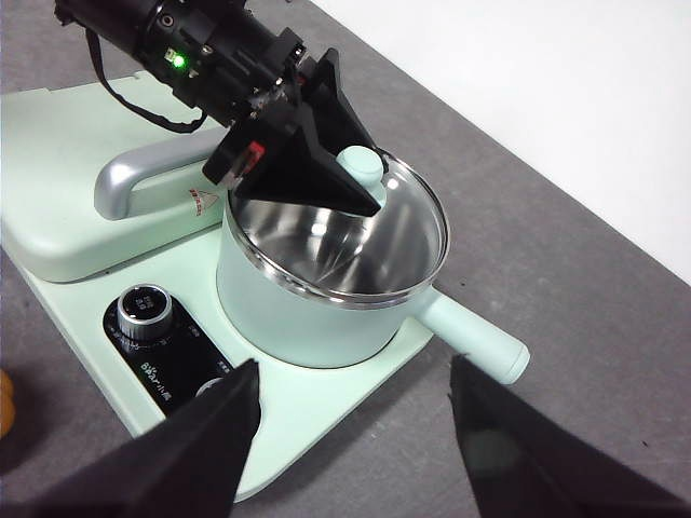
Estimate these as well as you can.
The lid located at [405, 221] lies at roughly 37 cm from the camera.
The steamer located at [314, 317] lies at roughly 30 cm from the camera.
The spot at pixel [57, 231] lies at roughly 32 cm from the camera.
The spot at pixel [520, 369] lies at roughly 33 cm from the camera.
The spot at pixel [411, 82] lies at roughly 81 cm from the camera.
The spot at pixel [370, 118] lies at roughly 70 cm from the camera.
